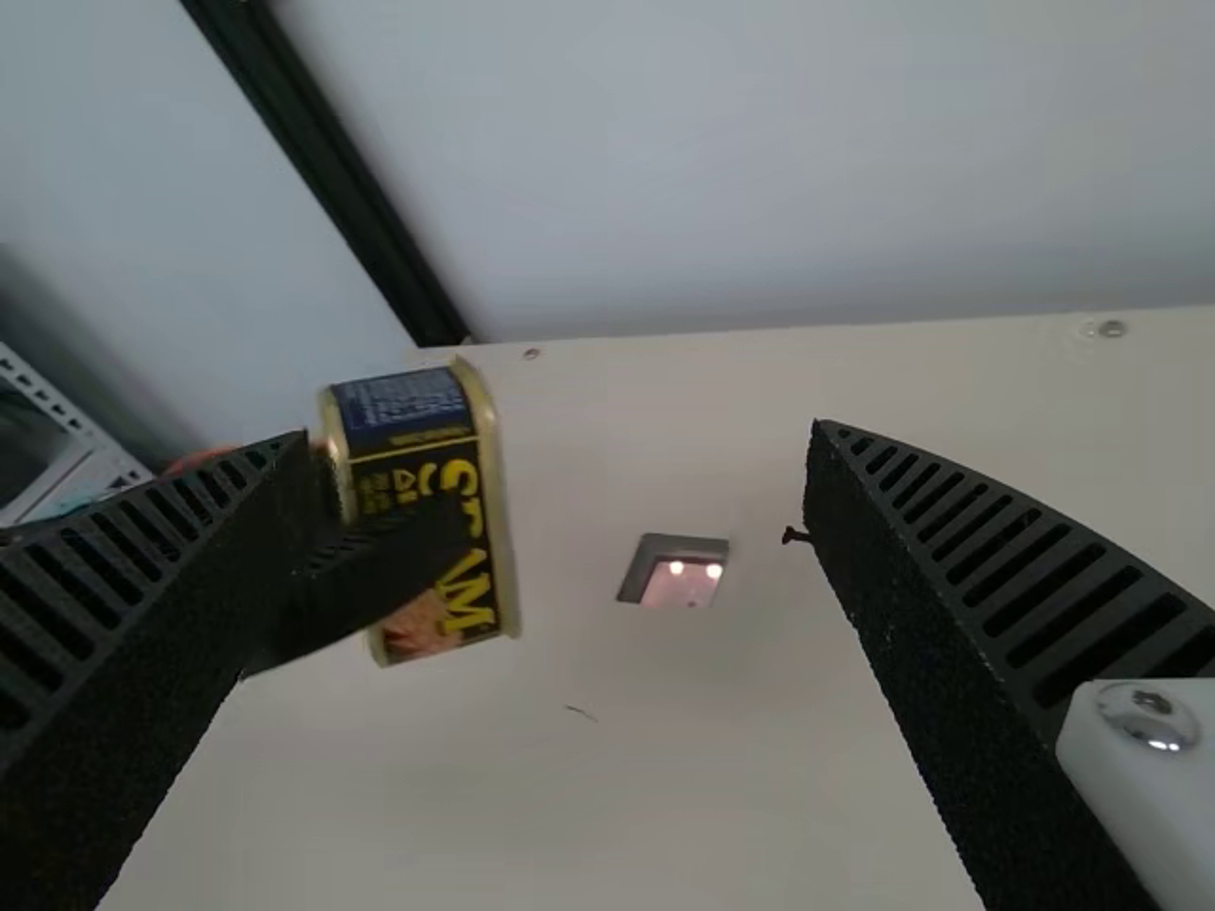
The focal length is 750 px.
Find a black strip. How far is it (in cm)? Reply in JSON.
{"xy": [242, 29], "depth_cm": 57.4}
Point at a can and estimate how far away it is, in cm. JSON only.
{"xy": [411, 435], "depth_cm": 21.7}
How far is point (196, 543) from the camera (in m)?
0.090
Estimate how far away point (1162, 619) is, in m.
0.073
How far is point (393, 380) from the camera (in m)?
0.234
